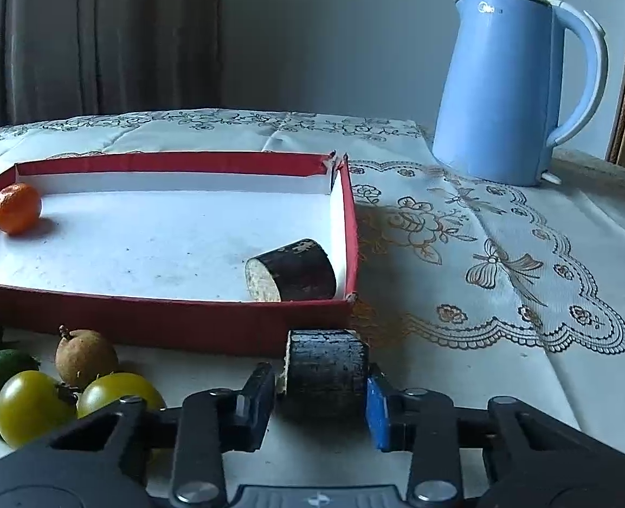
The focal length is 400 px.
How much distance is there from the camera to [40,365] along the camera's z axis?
158 mm

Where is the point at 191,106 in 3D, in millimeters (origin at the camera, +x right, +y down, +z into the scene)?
(-412, -505, 1275)

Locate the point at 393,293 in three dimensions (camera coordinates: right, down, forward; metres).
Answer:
(0.047, 0.023, 0.232)

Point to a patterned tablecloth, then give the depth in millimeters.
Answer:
[537,295], 240 millimeters

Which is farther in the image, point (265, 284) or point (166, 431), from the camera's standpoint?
point (265, 284)

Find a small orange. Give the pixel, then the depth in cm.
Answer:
(16, 208), 25.0 cm

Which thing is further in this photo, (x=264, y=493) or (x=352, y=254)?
(x=352, y=254)

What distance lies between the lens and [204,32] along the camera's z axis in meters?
1.197

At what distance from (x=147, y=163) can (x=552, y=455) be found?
0.346 metres

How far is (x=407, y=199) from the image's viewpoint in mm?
356

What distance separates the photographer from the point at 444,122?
1.510ft

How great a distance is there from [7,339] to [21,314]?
2.1 centimetres

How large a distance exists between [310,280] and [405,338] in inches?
2.26

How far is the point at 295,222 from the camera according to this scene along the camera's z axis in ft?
0.968

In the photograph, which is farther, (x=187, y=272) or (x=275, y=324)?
(x=187, y=272)

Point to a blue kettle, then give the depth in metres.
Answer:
[506,89], 0.385 metres

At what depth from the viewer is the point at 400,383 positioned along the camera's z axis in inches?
6.82

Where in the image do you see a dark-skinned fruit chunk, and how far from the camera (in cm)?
(327, 364), 12.5 cm

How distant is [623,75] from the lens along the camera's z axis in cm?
62.1

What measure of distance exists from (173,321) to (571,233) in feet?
1.132

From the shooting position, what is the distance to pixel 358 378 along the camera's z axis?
0.124 m
